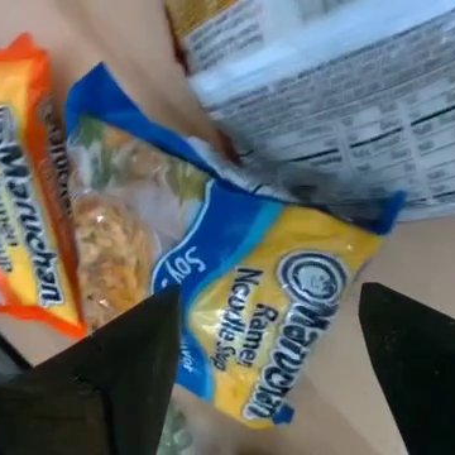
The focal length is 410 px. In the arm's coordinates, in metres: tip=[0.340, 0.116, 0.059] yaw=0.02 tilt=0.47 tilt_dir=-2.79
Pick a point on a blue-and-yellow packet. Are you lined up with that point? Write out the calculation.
Blue-and-yellow packet: at (254, 315)
Spot straight below the gripper: (282, 278)
Gap right in the picture ≈ -0.007 m
Gap up in the picture ≈ -0.015 m
Picture right, in the arm's axes = (cos(yaw), sin(yaw)) = (cos(0.02), sin(0.02)) = (1.000, 0.020)
Picture up, in the arm's axes = (-sin(yaw), cos(yaw)) = (-0.020, 1.000)
Move = gap right × picture right + gap up × picture up = -0.007 × (1.000, 0.020) + (-0.015) × (-0.020, 1.000) = (-0.007, -0.015) m
Goal = tip + move = (0.340, 0.116) + (-0.007, -0.015) = (0.333, 0.101) m
Distance to move = √((-0.007)² + (-0.015)²) = 0.017 m
Lined up (within 0.02 m)? 0.017 < 0.02, so yes
